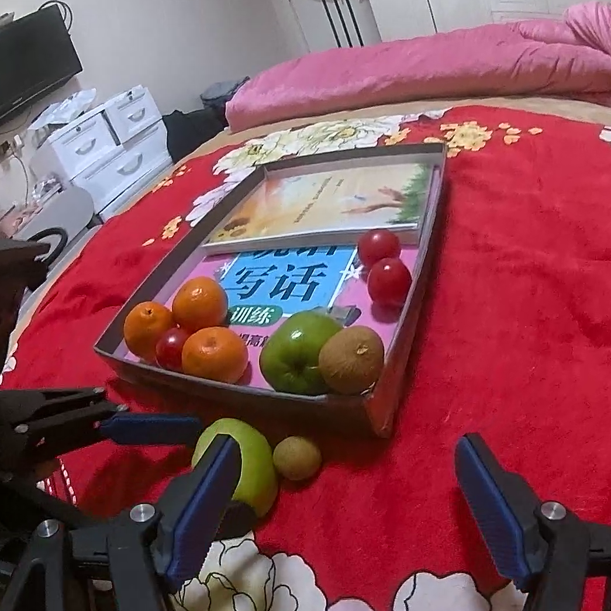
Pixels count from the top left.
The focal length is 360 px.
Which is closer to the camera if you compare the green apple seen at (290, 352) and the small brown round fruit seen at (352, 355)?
The small brown round fruit.
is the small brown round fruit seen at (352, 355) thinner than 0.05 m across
Yes.
